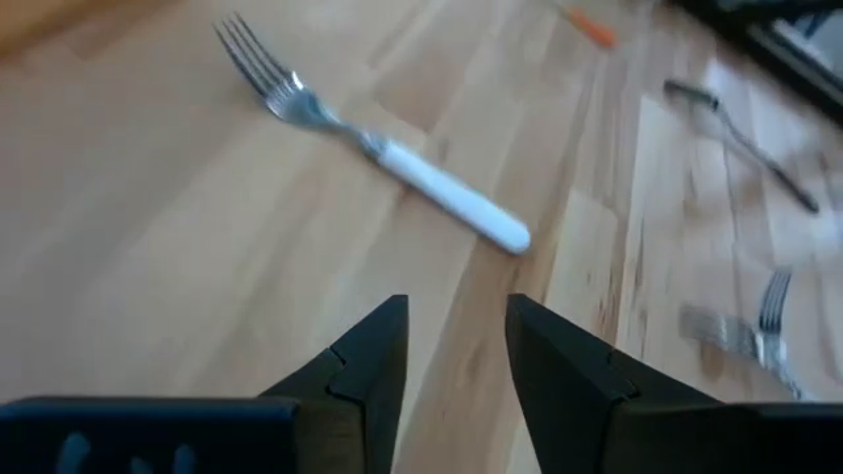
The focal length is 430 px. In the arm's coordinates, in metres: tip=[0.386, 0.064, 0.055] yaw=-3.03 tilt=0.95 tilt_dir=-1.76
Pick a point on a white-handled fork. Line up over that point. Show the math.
White-handled fork: pixel (422, 178)
Going straight down, the gripper lands at: (384, 373)
Error right in the image ≈ 0.010 m
Error up in the image ≈ 0.090 m
Image right, in the arm's axes = (cos(yaw), sin(yaw)) = (cos(-3.03), sin(-3.03)) = (-0.994, -0.111)
Image up, in the arm's axes = (-sin(yaw), cos(yaw)) = (0.111, -0.994)
Move = error right × image right + error up × image up = 0.010 × (-0.994, -0.111) + 0.090 × (0.111, -0.994) = (0.000, -0.091) m
Goal = tip + move = (0.386, 0.064) + (0.000, -0.091) = (0.386, -0.027) m
Length of the move = √(0.000² + (-0.091)²) = 0.091 m
Lined up to begin with (within 0.02 m)? 0.091 ≥ 0.02, so no
